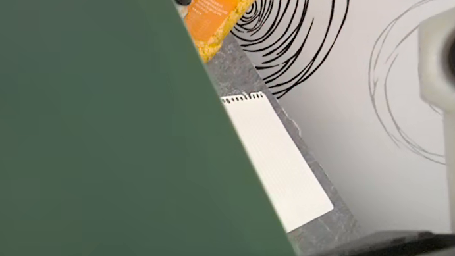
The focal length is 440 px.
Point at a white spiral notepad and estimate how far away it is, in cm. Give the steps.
Location: (299, 199)
Opposite edges: (245, 94), (310, 220)
Size in the image = √((310 − 245)² + (220 − 94)²) = 142 px
Real size ≈ 18.1 cm
Depth = focal length × real size / size in the image = 440 × 18.1 / 142 = 56.1 cm
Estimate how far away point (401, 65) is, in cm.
58.7
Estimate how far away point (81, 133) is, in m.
0.126
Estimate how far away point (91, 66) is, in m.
0.123
